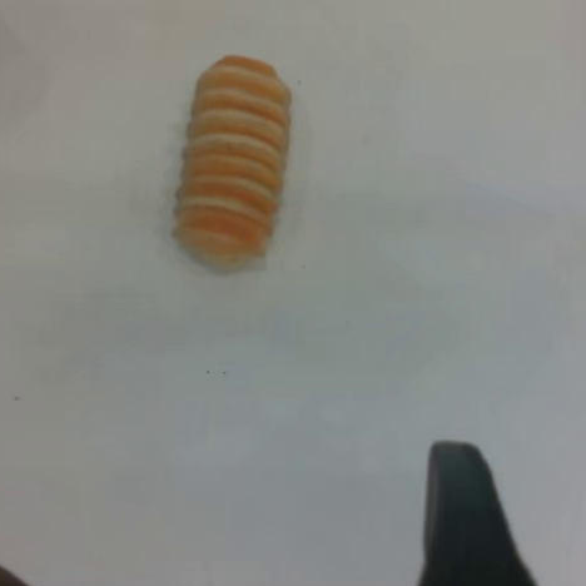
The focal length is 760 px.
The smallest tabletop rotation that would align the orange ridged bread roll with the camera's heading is 4°.
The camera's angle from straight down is 27°.
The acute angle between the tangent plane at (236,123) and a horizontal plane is 6°.
